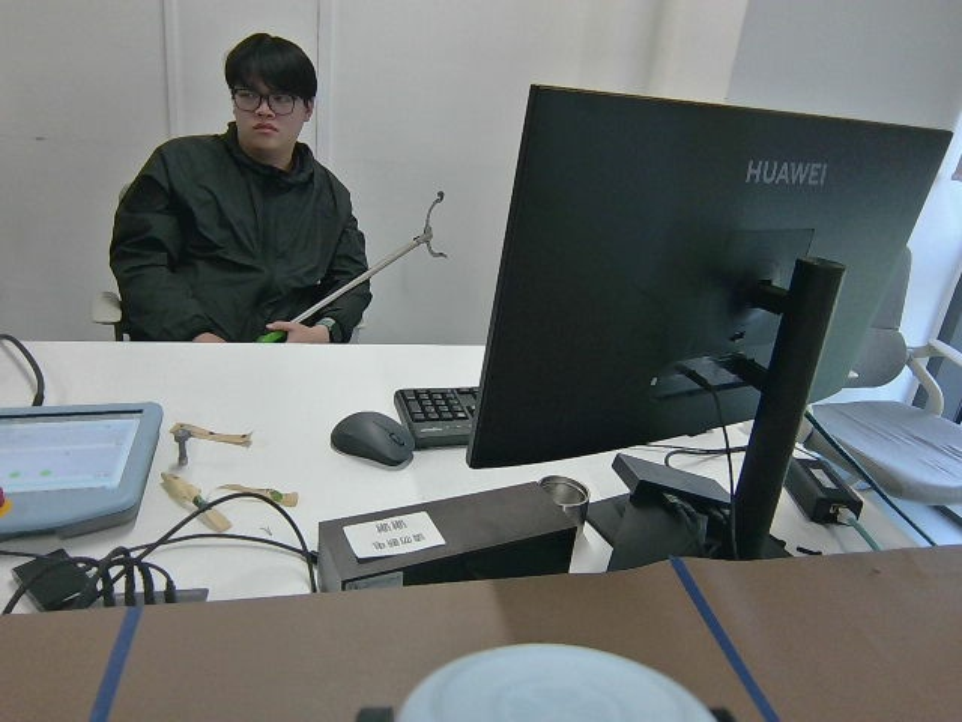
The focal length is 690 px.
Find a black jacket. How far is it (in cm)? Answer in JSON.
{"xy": [229, 244], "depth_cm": 151.8}
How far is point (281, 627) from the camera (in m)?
0.459
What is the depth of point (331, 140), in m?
2.179
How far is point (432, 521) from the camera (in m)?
0.640
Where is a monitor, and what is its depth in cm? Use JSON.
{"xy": [669, 221], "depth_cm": 56.3}
